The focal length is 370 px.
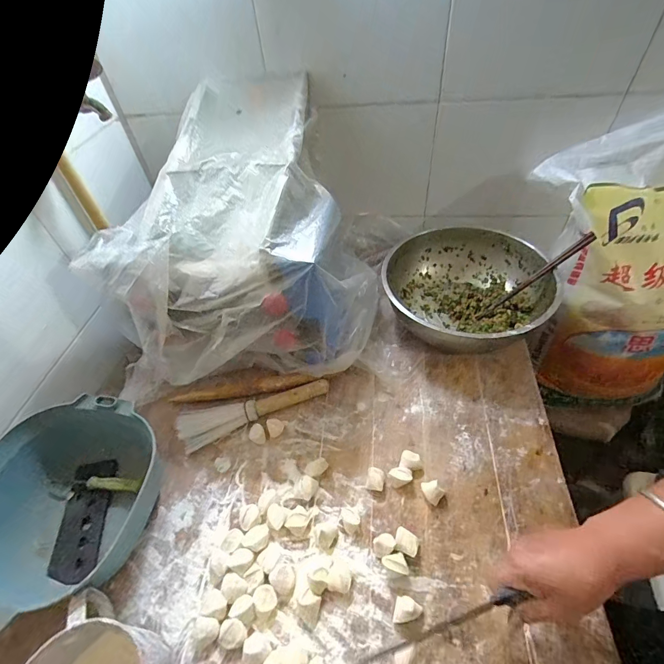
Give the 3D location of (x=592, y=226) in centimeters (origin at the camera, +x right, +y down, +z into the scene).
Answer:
(47.3, -19.1, 67.3)

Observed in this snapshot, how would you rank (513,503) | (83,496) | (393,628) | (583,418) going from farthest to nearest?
(583,418) → (83,496) → (513,503) → (393,628)

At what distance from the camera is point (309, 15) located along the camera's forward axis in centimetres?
63.5

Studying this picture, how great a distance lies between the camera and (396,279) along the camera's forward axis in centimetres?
78.0

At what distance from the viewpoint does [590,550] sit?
0.347 m

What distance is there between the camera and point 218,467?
22.86 inches

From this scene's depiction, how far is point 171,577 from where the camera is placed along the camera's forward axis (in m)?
0.484

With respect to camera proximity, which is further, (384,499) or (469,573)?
(384,499)

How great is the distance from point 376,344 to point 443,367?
0.423ft

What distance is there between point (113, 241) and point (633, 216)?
0.880 m

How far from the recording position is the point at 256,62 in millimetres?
693

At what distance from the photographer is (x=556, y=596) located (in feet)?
1.150

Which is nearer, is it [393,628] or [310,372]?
[393,628]

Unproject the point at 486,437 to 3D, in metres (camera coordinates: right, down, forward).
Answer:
(0.237, 0.163, 0.569)

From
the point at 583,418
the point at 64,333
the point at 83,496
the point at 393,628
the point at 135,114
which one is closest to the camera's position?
the point at 393,628

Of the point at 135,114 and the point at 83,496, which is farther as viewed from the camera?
the point at 135,114

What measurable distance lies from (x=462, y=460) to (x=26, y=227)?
79.5 centimetres

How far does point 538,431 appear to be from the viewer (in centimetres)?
57.2

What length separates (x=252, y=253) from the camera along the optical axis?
20.72 inches

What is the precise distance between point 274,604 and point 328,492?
0.485 ft

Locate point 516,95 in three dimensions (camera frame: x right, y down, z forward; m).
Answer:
(0.337, -0.433, 0.678)

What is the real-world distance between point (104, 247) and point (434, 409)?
0.571 m

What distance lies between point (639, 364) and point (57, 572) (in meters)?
1.089
